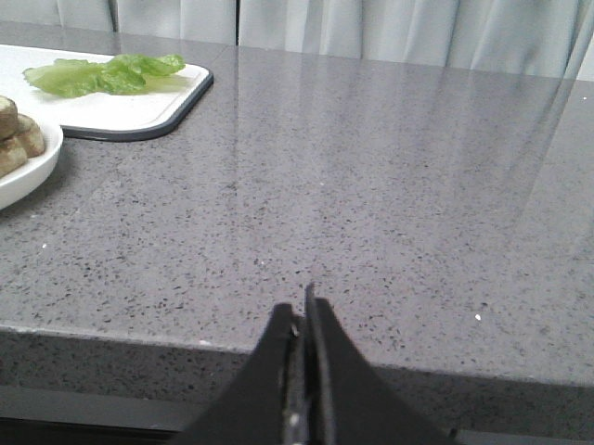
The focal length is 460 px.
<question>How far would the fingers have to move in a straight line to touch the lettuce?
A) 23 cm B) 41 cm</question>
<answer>B)</answer>
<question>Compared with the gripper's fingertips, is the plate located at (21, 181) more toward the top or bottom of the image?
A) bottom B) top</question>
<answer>B)</answer>
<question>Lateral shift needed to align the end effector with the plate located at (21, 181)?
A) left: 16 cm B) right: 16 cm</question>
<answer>A)</answer>
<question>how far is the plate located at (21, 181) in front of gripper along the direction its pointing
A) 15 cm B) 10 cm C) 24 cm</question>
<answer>A)</answer>
